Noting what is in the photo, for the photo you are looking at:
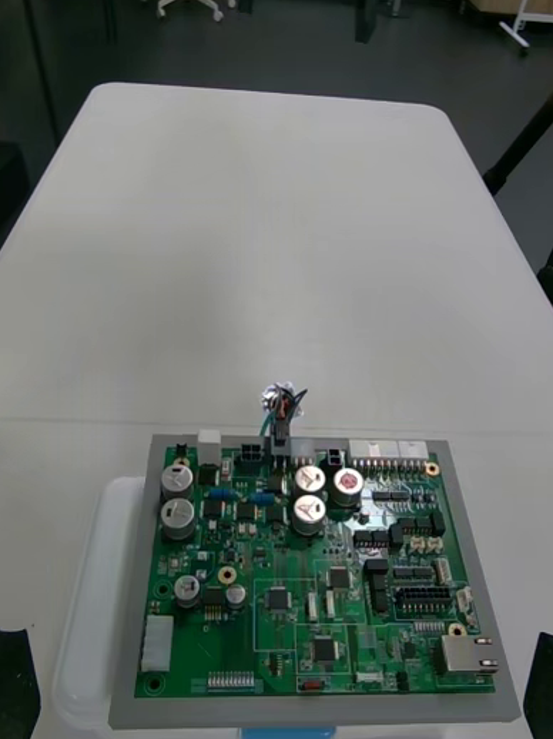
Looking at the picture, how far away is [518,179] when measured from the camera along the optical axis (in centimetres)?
273.3

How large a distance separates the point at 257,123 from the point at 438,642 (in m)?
1.006

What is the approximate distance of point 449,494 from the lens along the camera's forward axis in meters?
0.339

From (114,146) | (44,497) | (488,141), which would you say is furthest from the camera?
(488,141)

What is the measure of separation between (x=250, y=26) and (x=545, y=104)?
3.633 m

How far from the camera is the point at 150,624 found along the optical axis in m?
0.272

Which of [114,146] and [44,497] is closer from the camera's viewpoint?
[44,497]

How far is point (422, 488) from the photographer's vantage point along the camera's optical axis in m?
0.342

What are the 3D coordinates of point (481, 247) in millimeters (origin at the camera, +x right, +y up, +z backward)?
(302, 180, -823)

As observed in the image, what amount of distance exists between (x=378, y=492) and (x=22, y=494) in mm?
312

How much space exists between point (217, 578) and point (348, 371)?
353 mm

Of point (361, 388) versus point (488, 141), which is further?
point (488, 141)

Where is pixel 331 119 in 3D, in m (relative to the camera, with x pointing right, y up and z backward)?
(0.109, 0.498, -1.115)

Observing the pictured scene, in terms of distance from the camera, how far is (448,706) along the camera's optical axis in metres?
0.262

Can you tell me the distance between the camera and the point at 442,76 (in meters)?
3.680

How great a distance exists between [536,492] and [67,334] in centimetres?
51.0

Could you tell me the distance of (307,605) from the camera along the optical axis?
28.9cm

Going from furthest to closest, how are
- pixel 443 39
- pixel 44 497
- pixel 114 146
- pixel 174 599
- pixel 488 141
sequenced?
pixel 443 39 > pixel 488 141 > pixel 114 146 > pixel 44 497 > pixel 174 599

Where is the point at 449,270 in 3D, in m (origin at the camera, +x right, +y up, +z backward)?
(0.240, 0.137, -0.773)

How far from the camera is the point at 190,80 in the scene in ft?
10.813

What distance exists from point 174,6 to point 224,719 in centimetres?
506.4

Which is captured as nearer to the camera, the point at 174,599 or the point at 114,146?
the point at 174,599

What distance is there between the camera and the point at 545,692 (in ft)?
0.308
